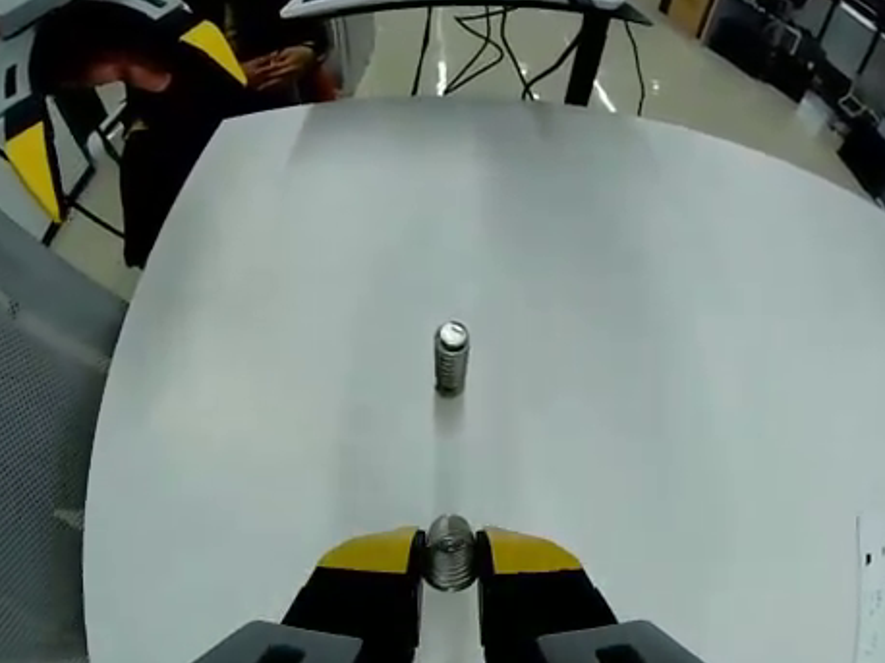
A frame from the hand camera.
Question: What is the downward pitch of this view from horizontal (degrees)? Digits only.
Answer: 60

